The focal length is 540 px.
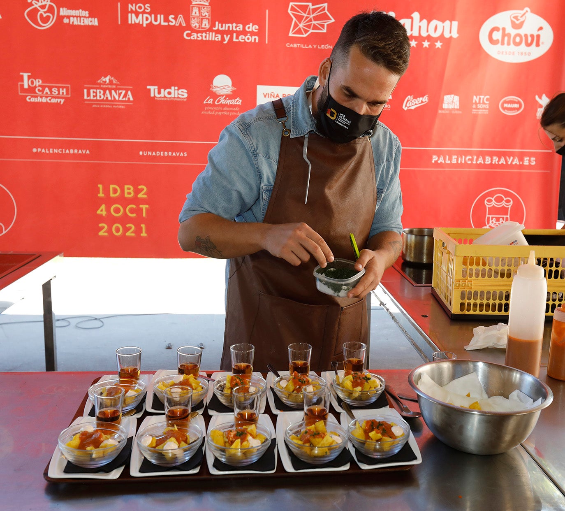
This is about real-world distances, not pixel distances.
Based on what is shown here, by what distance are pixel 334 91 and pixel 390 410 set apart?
101 cm

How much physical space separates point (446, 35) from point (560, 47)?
99 cm

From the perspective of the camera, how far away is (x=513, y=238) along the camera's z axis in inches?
81.8

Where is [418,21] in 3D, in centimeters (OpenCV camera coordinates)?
(113, -194, 446)

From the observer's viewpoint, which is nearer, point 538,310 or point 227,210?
point 538,310

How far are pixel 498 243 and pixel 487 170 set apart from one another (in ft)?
9.43

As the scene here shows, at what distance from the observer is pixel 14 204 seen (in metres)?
4.44

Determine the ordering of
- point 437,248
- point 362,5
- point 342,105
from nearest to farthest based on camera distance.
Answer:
point 342,105 < point 437,248 < point 362,5

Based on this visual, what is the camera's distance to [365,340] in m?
2.20

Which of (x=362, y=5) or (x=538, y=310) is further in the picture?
(x=362, y=5)

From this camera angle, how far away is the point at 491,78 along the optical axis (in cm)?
457

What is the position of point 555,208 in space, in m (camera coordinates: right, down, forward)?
(2.41, -0.41, 4.74)

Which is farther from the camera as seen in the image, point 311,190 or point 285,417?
point 311,190

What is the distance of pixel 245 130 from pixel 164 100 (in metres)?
2.81

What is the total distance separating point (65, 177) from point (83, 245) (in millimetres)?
580

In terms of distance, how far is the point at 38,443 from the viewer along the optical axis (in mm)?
1186

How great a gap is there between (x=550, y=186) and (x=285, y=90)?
249 centimetres

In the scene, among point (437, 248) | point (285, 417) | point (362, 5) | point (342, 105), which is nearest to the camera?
point (285, 417)

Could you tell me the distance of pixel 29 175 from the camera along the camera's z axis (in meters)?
4.39

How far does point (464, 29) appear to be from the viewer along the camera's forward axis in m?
4.49

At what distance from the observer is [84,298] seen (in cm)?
483

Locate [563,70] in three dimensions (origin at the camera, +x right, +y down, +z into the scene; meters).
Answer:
(2.40, -1.58, 4.59)

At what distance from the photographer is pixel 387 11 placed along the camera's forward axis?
14.6 feet
